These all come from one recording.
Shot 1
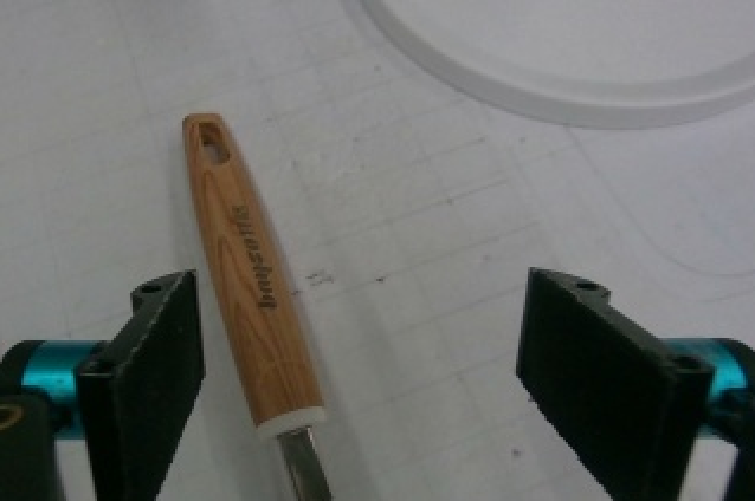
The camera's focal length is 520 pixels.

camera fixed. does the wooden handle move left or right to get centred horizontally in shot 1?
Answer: right
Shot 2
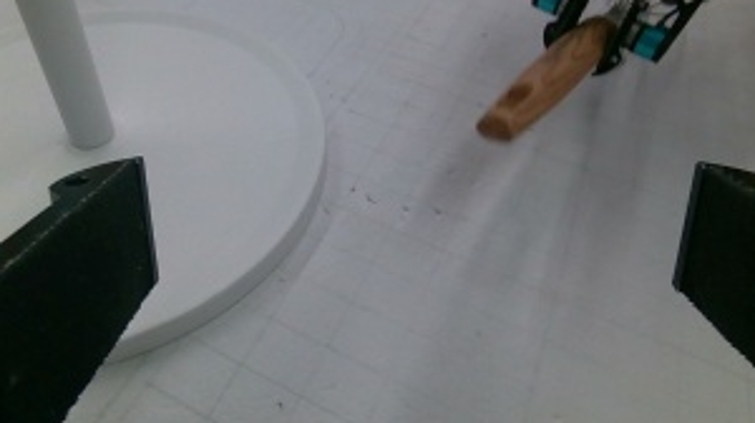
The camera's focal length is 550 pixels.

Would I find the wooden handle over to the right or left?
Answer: right
